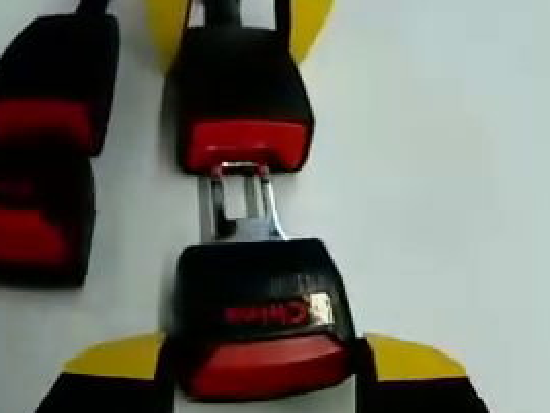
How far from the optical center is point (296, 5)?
7.34 inches

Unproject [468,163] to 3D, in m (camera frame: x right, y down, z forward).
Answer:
(0.099, -0.019, 0.207)

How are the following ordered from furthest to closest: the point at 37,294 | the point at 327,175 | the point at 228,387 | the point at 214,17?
the point at 214,17, the point at 327,175, the point at 37,294, the point at 228,387

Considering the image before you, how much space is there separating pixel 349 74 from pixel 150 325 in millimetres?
164

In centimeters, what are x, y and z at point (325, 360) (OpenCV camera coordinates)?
(1.4, 4.4, 11.9)

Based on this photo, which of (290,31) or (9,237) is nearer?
(9,237)

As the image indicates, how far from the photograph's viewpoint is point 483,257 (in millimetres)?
178

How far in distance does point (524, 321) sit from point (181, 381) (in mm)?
142

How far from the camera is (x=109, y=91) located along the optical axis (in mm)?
171

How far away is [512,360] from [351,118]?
13.7cm

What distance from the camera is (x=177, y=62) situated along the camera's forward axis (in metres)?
0.180

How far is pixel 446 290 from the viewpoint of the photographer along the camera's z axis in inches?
6.58

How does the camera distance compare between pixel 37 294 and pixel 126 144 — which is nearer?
pixel 37 294

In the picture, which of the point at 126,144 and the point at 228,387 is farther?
the point at 126,144

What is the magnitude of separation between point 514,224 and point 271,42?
0.480 ft

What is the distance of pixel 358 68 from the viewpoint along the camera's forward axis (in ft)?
0.761

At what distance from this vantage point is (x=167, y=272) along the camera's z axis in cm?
15.3

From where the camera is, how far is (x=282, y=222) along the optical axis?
0.171m

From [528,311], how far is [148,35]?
0.776 feet

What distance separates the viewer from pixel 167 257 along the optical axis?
156 millimetres

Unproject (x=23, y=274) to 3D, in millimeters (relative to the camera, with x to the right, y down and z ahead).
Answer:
(-82, 26, 127)

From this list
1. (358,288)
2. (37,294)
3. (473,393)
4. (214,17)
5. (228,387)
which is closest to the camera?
(473,393)

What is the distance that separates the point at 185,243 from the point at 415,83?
160 mm
